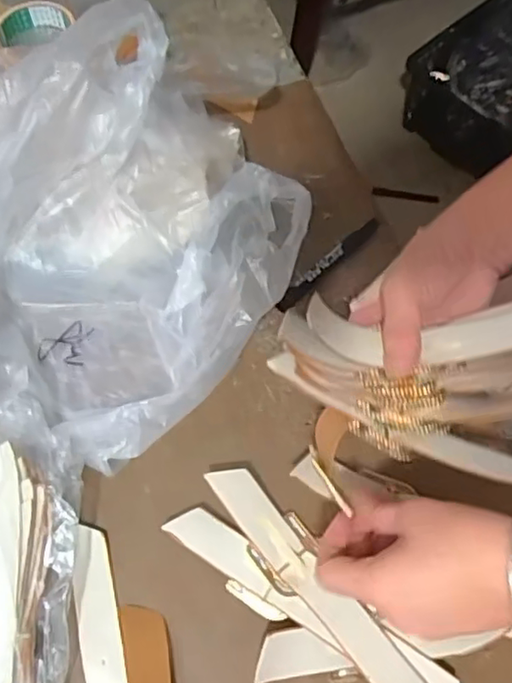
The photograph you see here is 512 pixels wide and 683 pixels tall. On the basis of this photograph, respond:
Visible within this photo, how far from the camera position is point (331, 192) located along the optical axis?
0.607 meters

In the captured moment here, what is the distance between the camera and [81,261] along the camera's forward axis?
0.509 metres

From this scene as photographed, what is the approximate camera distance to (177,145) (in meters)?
0.510

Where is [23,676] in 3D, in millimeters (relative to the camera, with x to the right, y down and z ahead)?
(-153, 219, 387)

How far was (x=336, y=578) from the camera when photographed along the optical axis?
36.7cm

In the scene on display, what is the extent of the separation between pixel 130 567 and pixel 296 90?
0.500 meters

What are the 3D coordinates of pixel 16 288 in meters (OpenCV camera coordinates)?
(-0.210, -0.046, 0.511)

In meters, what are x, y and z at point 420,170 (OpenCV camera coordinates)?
(0.382, -0.403, 1.468)

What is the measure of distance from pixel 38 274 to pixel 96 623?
0.927 ft

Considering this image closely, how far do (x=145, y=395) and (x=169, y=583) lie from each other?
14.5 cm

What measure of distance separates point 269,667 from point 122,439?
0.186 meters

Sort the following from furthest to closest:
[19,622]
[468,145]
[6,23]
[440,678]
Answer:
[468,145] > [6,23] > [440,678] > [19,622]

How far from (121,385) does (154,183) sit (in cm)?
17.4

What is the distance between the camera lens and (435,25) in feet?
5.575

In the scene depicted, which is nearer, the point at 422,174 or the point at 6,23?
the point at 6,23

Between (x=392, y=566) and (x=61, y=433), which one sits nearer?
(x=392, y=566)

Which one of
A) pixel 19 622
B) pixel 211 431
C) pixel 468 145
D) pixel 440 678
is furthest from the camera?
pixel 468 145

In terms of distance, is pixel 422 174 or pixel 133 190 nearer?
pixel 133 190

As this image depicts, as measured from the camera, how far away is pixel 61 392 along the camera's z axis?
49.8cm

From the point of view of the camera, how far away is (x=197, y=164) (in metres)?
0.504

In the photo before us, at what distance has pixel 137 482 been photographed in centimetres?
47.5

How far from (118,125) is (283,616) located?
40.6 centimetres

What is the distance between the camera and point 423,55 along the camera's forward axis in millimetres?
1472
